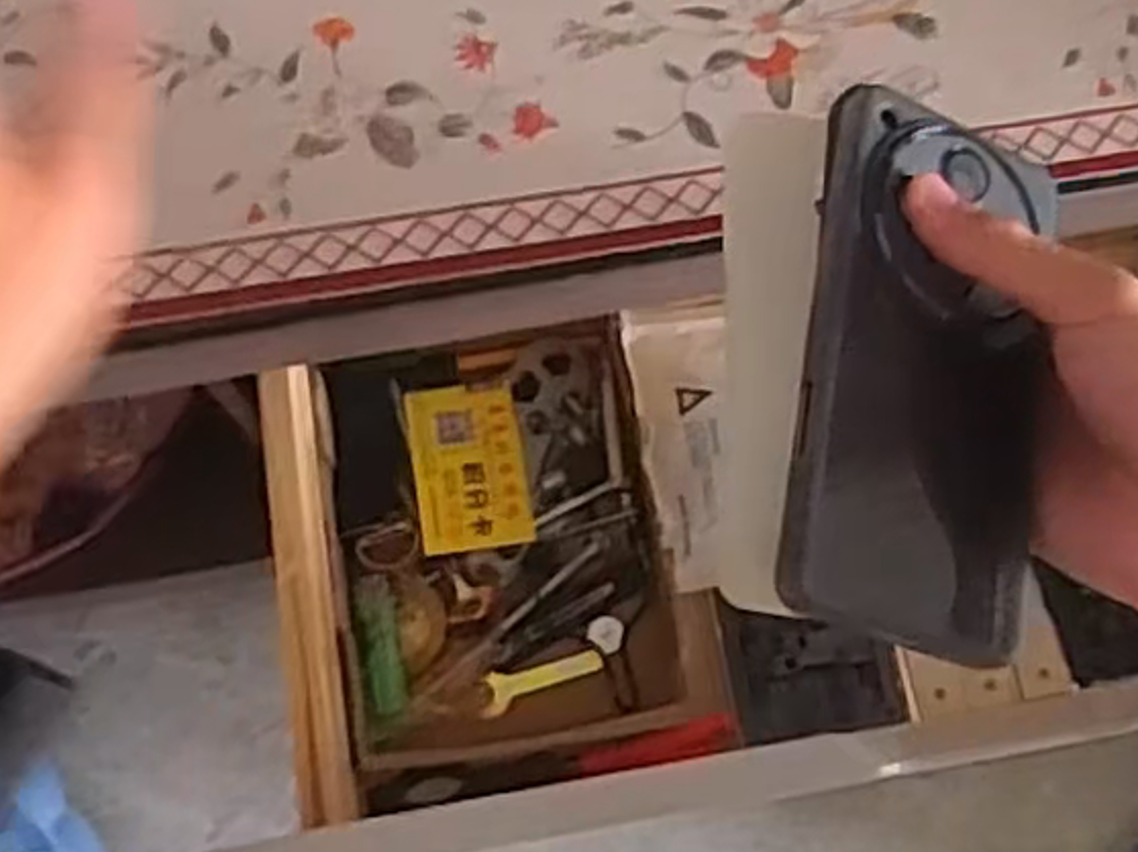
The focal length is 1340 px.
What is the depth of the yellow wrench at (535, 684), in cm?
66.0
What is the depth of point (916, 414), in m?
0.385
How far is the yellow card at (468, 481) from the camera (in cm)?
67.0
